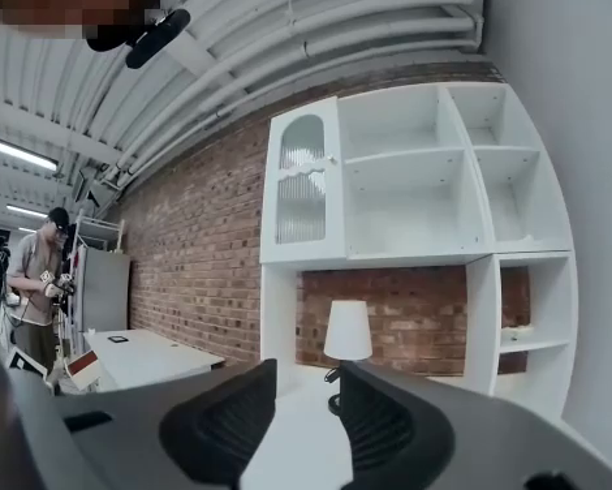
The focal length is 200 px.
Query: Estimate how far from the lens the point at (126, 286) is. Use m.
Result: 1.775 meters, roughly.
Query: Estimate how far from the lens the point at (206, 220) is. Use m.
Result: 1.380 meters, roughly.
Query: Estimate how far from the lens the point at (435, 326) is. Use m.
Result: 0.668 meters, roughly.
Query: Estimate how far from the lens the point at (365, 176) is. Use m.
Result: 0.703 meters, roughly.
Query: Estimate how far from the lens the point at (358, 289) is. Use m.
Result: 0.831 meters, roughly.
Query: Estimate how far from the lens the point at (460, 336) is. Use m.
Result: 0.616 meters, roughly.
